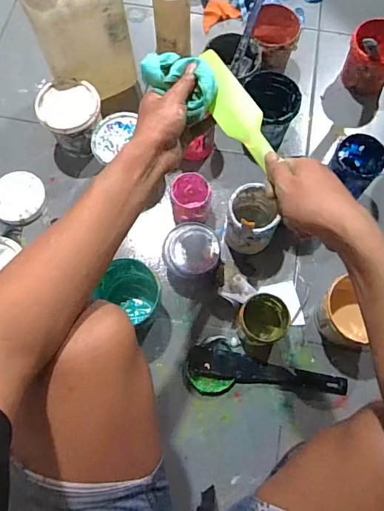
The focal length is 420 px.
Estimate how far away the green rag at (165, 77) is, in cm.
49.3
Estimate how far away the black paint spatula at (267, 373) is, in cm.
79.3
